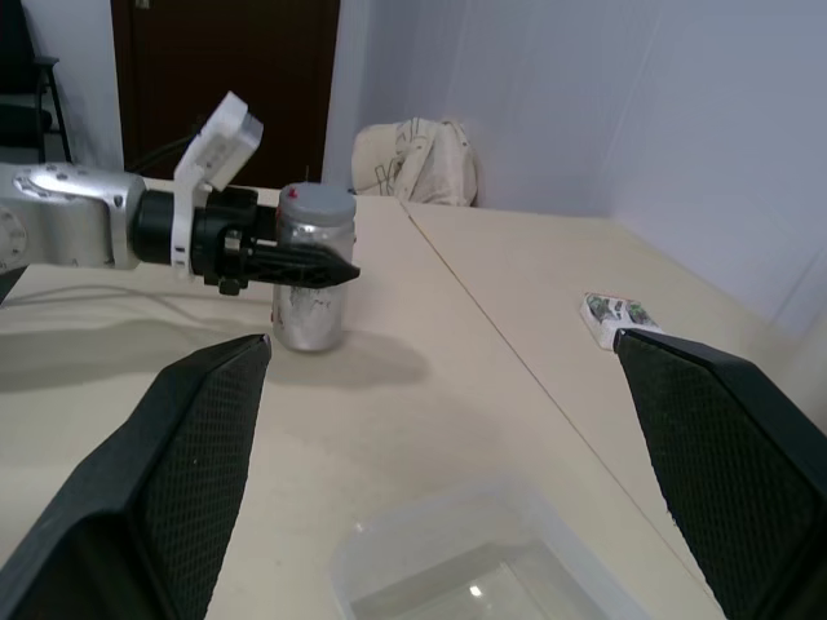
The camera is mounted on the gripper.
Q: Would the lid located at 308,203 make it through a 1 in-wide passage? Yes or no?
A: No.
